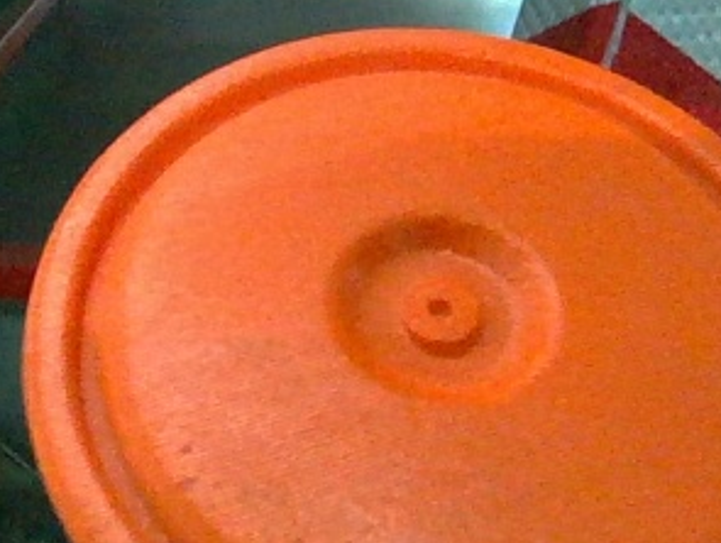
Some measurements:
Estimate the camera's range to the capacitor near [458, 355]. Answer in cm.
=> Seen from the camera, the capacitor near [458, 355] lies at a depth of 6 cm.
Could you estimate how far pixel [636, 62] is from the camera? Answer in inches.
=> Seen from the camera, pixel [636, 62] lies at a depth of 19 in.
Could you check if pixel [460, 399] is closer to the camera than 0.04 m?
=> nope
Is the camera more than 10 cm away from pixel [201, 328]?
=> nope
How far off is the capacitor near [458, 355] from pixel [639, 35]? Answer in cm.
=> The vector from pixel [639, 35] to the capacitor near [458, 355] has a length of 44 cm.
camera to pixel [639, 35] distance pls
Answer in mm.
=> Measured from the camera, pixel [639, 35] is 472 mm away.
